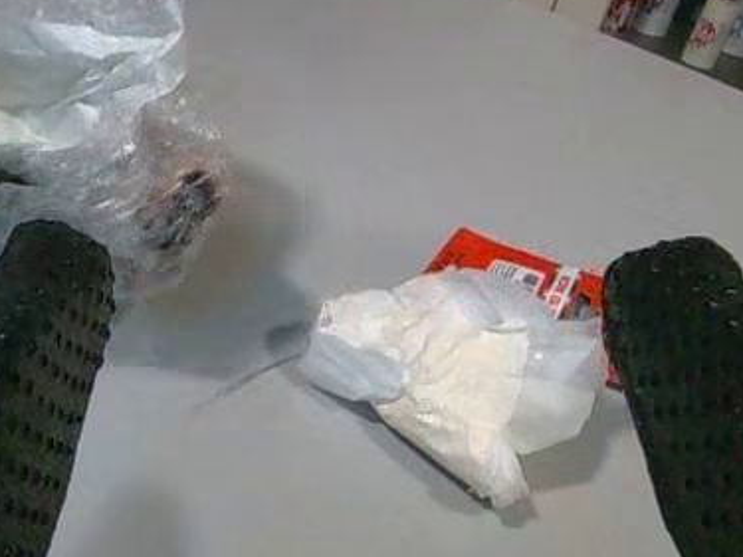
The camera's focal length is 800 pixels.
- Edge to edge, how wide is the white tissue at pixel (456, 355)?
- 0.063m.
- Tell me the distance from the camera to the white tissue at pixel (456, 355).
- 0.202m.
